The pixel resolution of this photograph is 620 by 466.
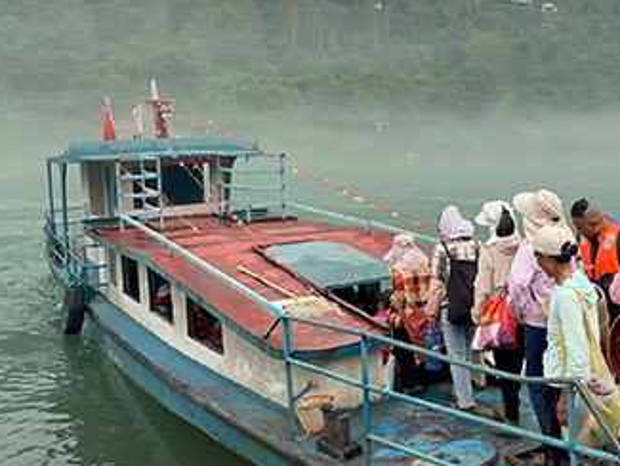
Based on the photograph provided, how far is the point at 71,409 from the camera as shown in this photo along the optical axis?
35.4ft

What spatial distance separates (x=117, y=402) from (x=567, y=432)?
8.03 meters

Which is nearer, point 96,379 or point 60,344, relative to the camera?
point 96,379

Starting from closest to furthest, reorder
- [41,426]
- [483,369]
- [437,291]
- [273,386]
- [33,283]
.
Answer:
1. [483,369]
2. [437,291]
3. [273,386]
4. [41,426]
5. [33,283]

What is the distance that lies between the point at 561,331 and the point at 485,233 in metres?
19.5

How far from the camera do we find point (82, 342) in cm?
1363

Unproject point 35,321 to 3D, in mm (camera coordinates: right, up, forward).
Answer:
(-5031, -1652, 16156)

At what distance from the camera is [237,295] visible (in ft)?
24.6

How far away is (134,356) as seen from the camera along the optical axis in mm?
9074

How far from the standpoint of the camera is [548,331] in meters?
3.84

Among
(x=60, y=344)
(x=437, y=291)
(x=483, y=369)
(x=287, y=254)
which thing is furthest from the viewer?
(x=60, y=344)

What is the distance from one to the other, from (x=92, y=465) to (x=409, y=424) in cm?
440

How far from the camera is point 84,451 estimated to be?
30.9 feet

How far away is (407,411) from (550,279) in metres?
2.43

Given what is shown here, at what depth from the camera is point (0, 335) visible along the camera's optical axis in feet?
50.4

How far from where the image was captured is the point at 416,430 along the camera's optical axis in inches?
229

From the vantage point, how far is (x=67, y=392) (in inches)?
452

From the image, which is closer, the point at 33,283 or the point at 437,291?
the point at 437,291

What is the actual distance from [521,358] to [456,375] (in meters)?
0.63

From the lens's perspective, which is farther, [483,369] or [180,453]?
[180,453]

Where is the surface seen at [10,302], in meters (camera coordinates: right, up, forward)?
(-6.23, -1.46, 18.42)

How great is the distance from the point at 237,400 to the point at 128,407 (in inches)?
150

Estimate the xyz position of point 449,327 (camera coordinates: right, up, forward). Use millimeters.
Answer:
(1028, -697, 5517)
